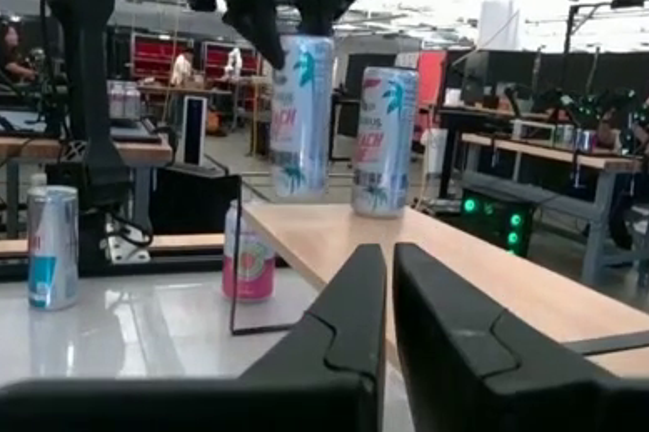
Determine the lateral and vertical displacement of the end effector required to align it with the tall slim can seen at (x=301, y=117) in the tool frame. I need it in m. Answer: It's 0.035 meters to the left and 0.064 meters down.
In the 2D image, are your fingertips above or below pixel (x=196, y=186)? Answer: The fingertips appear below pixel (x=196, y=186) in the 2D image.
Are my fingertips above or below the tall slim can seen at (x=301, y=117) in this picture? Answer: The fingertips appear below the tall slim can seen at (x=301, y=117) in the picture.
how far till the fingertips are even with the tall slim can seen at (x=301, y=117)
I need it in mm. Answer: It's 390 millimeters.
